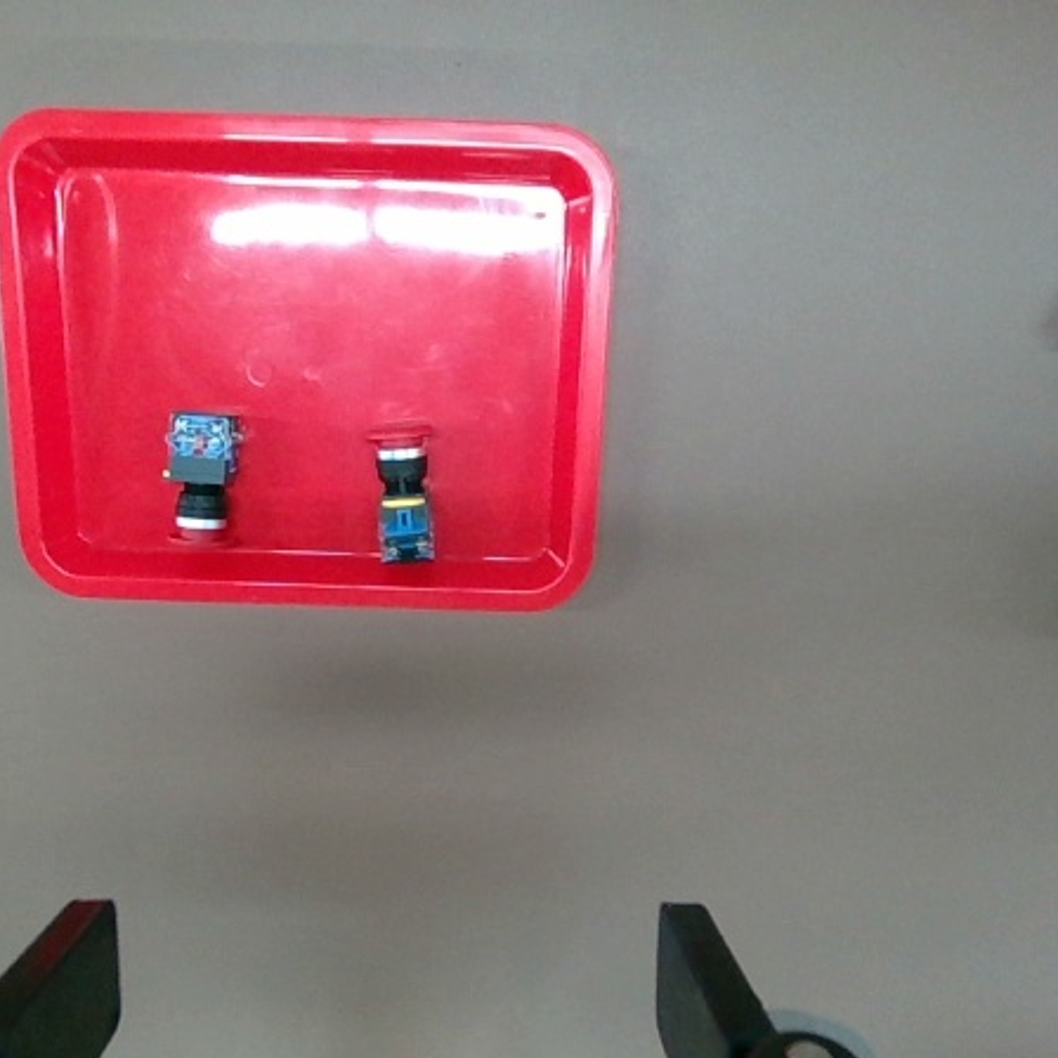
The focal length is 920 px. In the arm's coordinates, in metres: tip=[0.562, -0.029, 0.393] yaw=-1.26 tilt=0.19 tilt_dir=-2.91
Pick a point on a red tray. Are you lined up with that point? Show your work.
Red tray: at (303, 579)
Spot straight below the gripper: (440, 500)
Offset right in the picture ≈ -0.081 m
Offset up in the picture ≈ -0.042 m
Picture right, in the arm's axes = (cos(yaw), sin(yaw)) = (cos(-1.26), sin(-1.26)) = (0.306, -0.952)
Picture up, in the arm's axes = (-sin(yaw), cos(yaw)) = (0.952, 0.306)
Move = offset right × picture right + offset up × picture up = -0.081 × (0.306, -0.952) + (-0.042) × (0.952, 0.306) = (-0.065, 0.064) m
Goal = tip + move = (0.562, -0.029) + (-0.065, 0.064) = (0.497, 0.035) m
Distance to move = √((-0.065)² + 0.064²) = 0.091 m
Lined up (within 0.02 m)? 0.091 ≥ 0.02, so no
